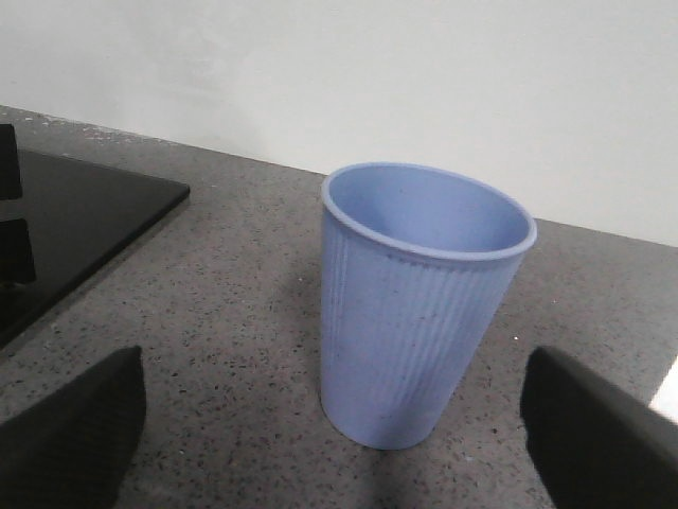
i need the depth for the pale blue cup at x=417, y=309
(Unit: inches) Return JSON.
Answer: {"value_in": 6.6}
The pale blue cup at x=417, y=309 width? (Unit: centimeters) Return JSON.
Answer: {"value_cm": 6.5}
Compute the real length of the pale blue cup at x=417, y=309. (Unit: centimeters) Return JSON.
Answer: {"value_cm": 11.4}
